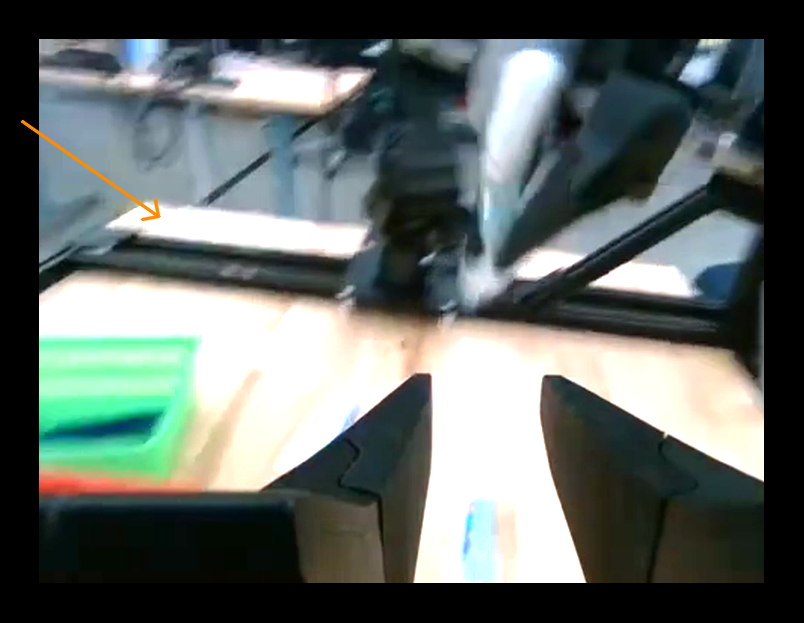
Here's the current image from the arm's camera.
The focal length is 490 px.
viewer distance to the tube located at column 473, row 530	31 cm
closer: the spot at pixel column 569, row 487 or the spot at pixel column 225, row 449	the spot at pixel column 569, row 487
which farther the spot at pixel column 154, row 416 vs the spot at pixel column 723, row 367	the spot at pixel column 723, row 367
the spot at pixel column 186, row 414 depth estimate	37 cm
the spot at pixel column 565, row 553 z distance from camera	30 cm
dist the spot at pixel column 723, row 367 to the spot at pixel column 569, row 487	49 cm
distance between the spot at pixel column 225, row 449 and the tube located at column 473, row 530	19 cm
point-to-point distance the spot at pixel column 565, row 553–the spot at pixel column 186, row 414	28 cm
